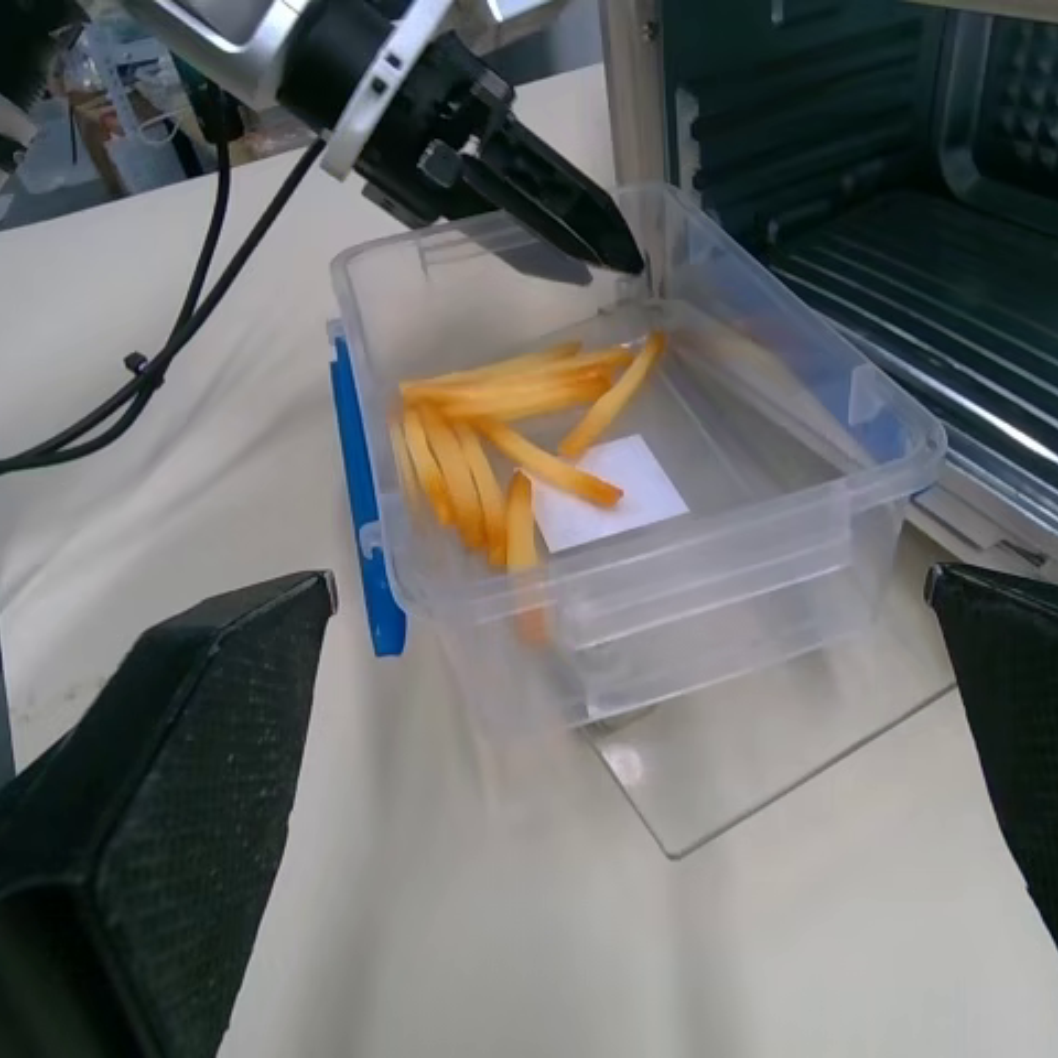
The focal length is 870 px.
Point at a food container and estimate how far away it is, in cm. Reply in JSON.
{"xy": [794, 452], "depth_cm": 29.5}
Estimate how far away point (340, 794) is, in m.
0.265
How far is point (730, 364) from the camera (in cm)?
32.7
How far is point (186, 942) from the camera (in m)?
0.065
